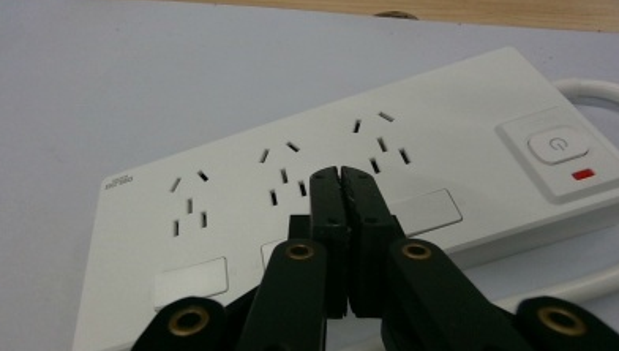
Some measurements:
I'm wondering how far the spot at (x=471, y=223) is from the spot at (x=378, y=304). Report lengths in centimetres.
6 centimetres
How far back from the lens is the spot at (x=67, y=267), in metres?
0.18 metres
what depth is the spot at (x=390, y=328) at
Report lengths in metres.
0.07 metres
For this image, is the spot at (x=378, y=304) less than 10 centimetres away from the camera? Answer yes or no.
yes
